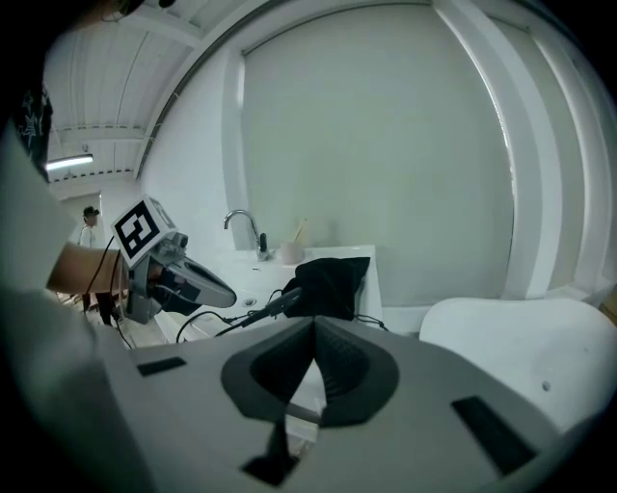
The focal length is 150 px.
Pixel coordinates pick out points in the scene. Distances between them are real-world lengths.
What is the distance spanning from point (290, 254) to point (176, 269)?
0.454 m

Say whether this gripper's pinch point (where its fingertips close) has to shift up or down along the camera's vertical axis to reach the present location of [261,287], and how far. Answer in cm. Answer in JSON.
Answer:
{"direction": "down", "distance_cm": 14.6}

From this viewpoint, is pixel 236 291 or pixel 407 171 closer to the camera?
pixel 407 171

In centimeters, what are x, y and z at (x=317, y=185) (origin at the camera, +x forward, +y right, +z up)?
(70.7, 3.6, 30.3)

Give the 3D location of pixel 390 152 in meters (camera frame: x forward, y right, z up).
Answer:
(0.550, 0.367, 0.422)

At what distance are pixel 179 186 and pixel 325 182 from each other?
4.183ft

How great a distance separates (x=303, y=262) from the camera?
60.7 cm

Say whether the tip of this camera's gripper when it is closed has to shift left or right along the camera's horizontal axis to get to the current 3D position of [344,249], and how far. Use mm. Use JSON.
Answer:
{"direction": "right", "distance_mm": 146}

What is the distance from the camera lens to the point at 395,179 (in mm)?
573

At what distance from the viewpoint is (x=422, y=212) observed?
0.560 m

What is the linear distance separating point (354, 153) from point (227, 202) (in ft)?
2.452

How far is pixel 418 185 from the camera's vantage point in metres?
0.540

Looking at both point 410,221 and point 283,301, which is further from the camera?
point 410,221

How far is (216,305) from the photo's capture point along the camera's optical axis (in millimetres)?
172

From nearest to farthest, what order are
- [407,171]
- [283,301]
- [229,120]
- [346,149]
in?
[283,301], [407,171], [346,149], [229,120]

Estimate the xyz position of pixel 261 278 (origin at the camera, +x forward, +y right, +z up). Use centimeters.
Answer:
(63.8, -22.4, -15.6)

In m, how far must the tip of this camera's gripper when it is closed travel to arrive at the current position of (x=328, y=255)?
0.500

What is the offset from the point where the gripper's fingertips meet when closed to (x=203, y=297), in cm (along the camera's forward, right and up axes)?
(5.3, -13.3, -1.6)

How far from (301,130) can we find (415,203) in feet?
2.248

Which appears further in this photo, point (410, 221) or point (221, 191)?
point (221, 191)

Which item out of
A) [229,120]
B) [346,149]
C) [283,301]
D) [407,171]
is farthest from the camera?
[229,120]

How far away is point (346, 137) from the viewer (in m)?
0.600

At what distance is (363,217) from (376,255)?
199 mm

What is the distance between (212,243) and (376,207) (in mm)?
1048

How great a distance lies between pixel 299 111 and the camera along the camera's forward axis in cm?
63.9

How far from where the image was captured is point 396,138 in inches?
20.52

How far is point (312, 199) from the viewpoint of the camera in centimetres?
73.3
